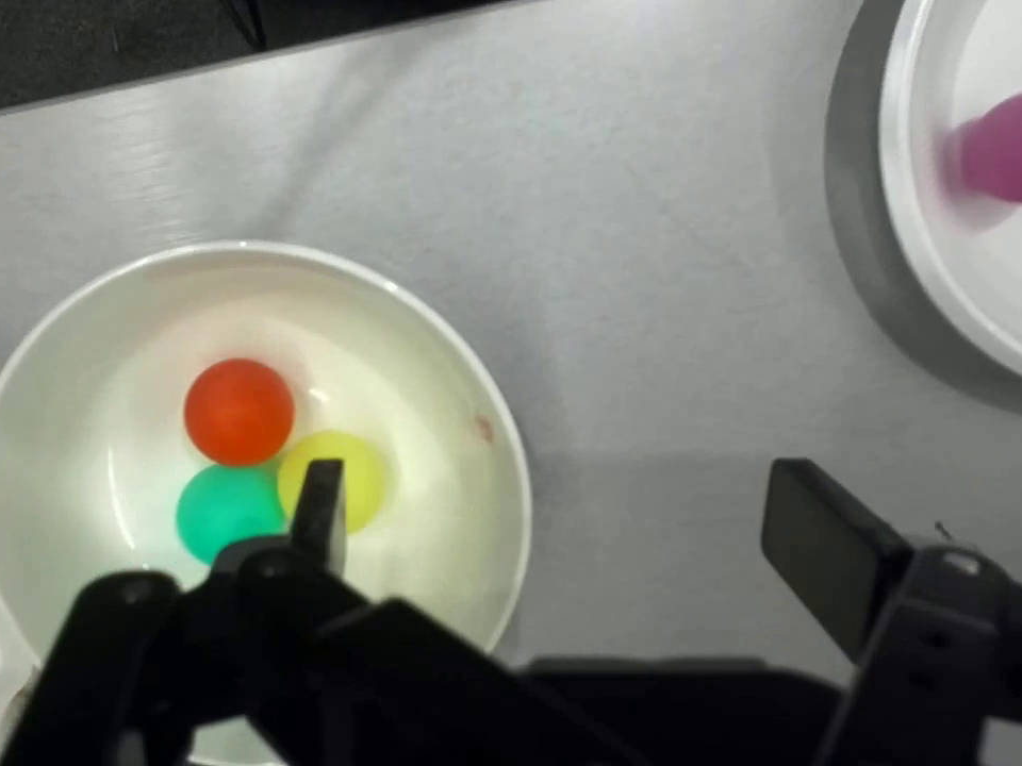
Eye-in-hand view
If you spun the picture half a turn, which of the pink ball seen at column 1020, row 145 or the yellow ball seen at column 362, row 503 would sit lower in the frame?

The pink ball

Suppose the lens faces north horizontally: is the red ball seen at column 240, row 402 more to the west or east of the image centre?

West

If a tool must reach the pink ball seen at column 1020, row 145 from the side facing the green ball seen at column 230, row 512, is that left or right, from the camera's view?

Left

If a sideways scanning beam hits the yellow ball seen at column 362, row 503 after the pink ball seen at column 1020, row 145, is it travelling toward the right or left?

Left

